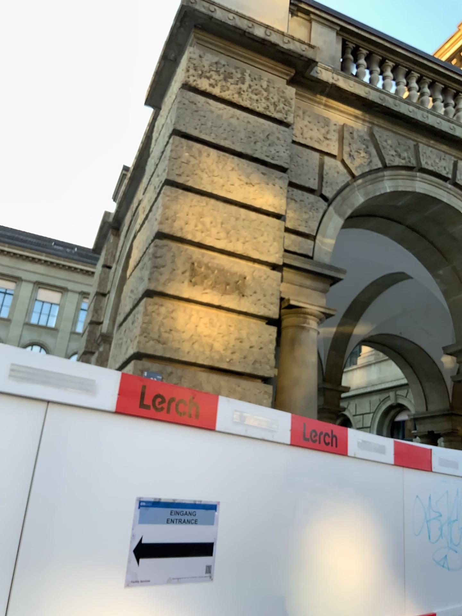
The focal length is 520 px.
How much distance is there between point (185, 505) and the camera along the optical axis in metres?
2.03

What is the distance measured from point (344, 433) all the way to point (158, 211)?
2.43 metres

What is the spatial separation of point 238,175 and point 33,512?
3620 mm

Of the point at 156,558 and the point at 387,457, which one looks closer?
the point at 156,558

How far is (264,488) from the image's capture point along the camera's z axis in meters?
2.37

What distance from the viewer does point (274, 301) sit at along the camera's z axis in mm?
4438

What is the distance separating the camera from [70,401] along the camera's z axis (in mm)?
1767

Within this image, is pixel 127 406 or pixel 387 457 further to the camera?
pixel 387 457

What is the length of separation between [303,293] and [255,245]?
721 mm

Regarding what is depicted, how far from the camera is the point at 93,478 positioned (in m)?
1.79

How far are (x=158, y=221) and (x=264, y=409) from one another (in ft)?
7.55

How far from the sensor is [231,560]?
2141 mm

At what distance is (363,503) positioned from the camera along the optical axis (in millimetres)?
2900

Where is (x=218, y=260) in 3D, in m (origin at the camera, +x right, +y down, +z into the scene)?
(-0.09, -0.35, 4.36)

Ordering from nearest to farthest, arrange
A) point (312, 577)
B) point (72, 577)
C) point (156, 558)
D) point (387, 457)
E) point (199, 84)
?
point (72, 577), point (156, 558), point (312, 577), point (387, 457), point (199, 84)

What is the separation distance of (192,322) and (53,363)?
2377 millimetres

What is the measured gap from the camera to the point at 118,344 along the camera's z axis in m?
4.22

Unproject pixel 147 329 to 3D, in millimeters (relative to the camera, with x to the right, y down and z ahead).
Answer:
(-647, 219, 4012)

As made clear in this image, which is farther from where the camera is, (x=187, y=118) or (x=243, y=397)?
(x=187, y=118)

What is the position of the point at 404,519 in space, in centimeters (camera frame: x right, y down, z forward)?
(107, 134, 318)

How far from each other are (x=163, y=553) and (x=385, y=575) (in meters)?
1.61

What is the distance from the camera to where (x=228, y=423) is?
7.43 feet

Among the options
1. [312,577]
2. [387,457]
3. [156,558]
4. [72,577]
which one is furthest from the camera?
[387,457]
